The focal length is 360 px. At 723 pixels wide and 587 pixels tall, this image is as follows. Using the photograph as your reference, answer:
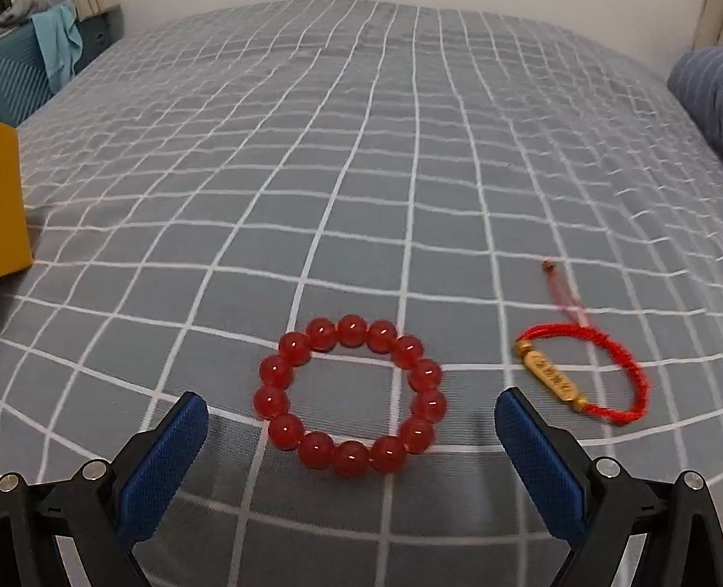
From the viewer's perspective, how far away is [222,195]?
0.229 meters

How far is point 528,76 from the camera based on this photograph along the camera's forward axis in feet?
1.516

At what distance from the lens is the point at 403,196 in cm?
23.0

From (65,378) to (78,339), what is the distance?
0.95 inches

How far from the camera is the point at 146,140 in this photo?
306mm

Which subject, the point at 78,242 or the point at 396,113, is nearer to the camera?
the point at 78,242

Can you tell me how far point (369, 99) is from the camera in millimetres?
351

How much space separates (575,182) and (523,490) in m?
0.260

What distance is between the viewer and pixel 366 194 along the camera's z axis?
0.230 m

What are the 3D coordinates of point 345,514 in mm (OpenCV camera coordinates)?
(-5, 77, 107)

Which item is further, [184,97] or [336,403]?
[184,97]

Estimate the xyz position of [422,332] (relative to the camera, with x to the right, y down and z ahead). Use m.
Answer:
(0.027, 0.017, 0.160)

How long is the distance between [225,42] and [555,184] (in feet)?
2.087

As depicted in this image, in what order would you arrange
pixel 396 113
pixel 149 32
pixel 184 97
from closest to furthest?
pixel 396 113 → pixel 184 97 → pixel 149 32

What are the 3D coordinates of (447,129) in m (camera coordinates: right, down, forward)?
(0.082, -0.156, 0.308)

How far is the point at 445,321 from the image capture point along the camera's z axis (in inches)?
6.46

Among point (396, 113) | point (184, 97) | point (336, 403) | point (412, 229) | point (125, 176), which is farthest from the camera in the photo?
point (184, 97)

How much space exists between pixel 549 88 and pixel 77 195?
0.642m

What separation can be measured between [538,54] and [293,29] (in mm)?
466

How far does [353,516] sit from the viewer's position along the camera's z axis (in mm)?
107

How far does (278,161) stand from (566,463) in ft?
0.867

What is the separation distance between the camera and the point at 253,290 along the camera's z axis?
17.1 cm

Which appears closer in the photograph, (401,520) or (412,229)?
(401,520)
